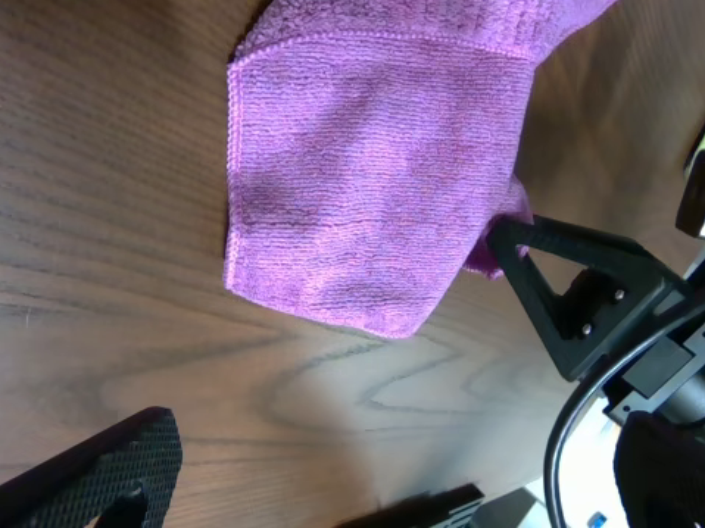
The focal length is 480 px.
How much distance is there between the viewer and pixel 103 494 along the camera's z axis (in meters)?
0.077

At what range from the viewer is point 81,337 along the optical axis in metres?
0.195

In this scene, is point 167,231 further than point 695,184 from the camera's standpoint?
No

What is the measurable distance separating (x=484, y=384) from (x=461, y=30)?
388mm

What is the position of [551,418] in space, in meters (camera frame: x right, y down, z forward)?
(0.320, 0.249, 0.742)

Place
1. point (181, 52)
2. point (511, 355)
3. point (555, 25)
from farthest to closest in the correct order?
point (511, 355) → point (555, 25) → point (181, 52)

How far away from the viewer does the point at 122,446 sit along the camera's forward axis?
0.081 m

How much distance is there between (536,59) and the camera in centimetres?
19.5

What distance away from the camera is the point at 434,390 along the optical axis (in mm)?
419

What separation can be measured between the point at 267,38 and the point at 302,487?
1.024 feet

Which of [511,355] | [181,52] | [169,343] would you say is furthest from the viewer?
[511,355]

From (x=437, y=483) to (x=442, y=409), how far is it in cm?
16.0

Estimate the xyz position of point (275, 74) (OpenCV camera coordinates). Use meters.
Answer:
(-0.028, -0.071, 0.181)

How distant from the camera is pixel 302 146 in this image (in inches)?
7.70

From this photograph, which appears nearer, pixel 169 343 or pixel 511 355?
pixel 169 343

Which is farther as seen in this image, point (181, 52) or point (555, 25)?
point (555, 25)

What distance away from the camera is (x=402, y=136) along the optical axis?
0.208 meters

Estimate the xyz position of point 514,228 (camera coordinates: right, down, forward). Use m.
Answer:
(0.078, -0.017, 0.224)

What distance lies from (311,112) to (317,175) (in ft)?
0.082

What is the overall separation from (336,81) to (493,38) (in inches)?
2.54

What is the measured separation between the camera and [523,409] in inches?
24.37

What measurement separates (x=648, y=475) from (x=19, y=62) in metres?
0.183

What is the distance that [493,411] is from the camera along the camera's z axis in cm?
54.9
